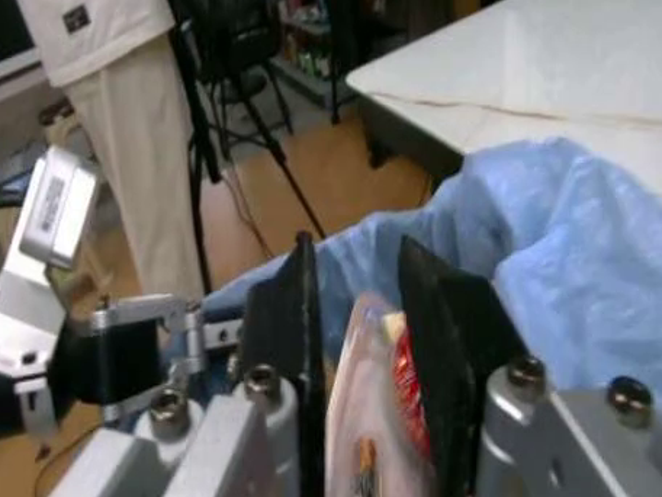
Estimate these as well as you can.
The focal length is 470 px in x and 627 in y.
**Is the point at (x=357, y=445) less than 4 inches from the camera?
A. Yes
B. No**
B.

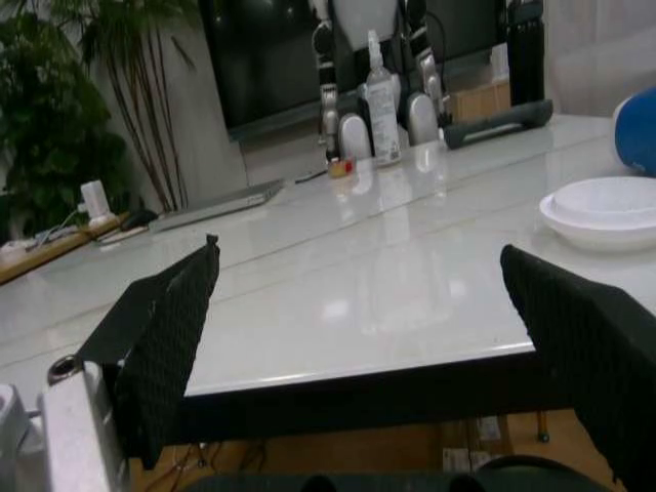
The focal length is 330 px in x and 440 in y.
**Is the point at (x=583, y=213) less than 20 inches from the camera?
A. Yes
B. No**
A.

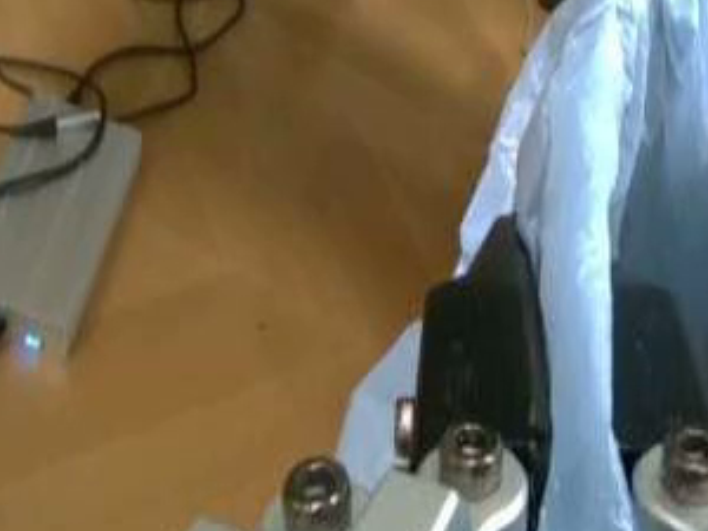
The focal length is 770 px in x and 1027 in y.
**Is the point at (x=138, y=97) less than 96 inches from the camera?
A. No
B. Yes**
B.

